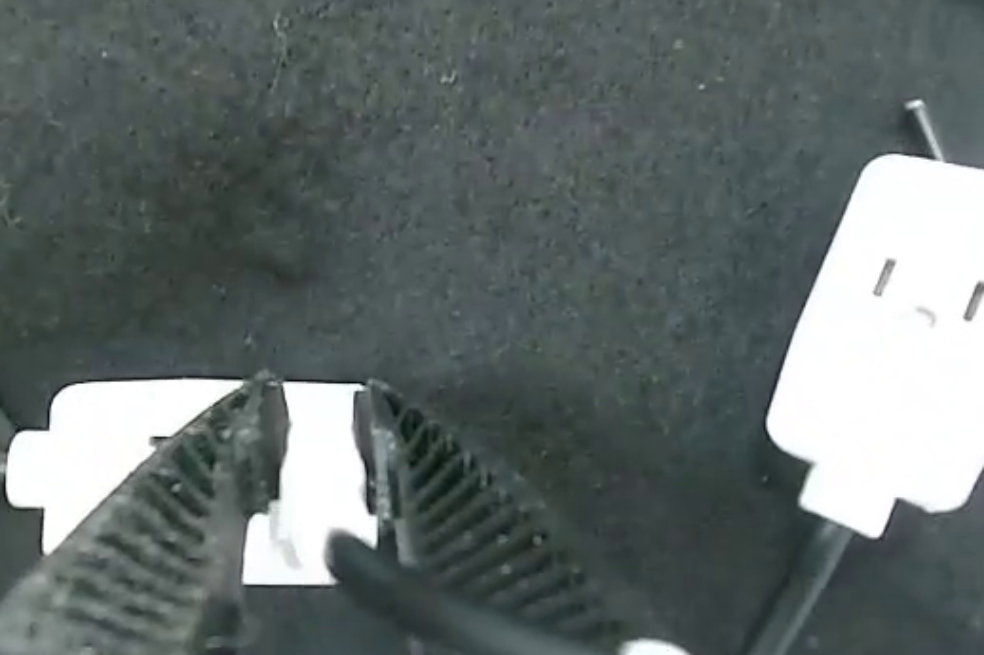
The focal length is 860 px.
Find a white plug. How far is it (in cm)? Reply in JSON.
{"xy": [886, 399], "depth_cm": 12.5}
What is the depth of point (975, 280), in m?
0.121
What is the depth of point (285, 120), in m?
0.141
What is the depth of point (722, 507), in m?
0.144
